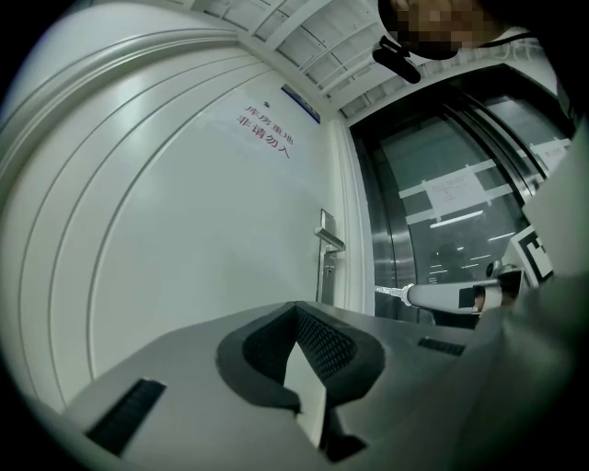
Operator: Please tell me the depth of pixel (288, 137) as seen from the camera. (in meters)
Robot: 0.43 m, roughly.
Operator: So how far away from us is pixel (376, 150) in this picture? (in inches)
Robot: 38 in.
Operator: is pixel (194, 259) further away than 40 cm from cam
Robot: No.
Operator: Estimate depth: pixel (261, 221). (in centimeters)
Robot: 29 cm.
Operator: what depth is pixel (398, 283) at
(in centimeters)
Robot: Roughly 60 cm.
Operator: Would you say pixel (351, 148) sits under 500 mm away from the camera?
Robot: No.
